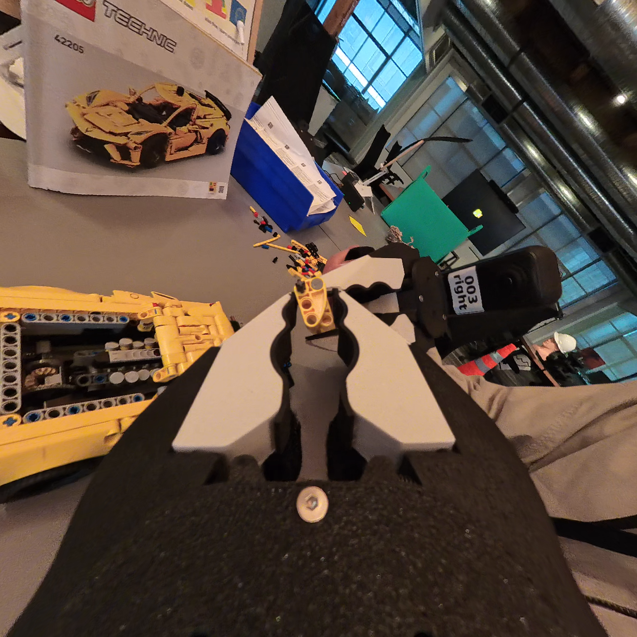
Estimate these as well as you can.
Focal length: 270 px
Query: How much farther away does the spot at [314, 72] sit than the spot at [130, 79] (cm)? Leave out the unit.
Result: 106.6
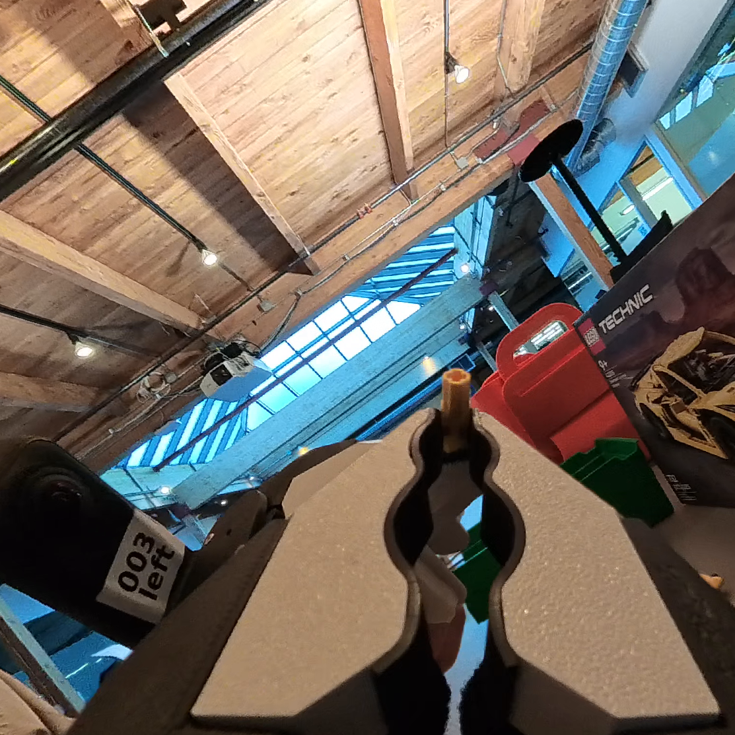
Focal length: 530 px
Query: How much farther away does the spot at [598, 313] sit than the spot at [653, 715] (cm)? Leave out the unit.
Result: 51.0
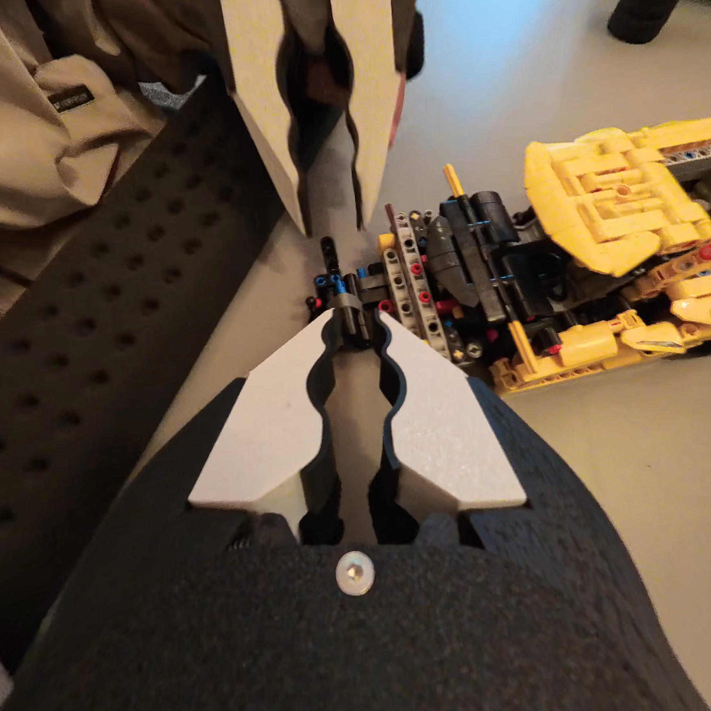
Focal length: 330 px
Query: How much farther away does the spot at [76, 472] sit than the spot at [145, 533] (cm)? Leave out the unit.
Result: 9.0
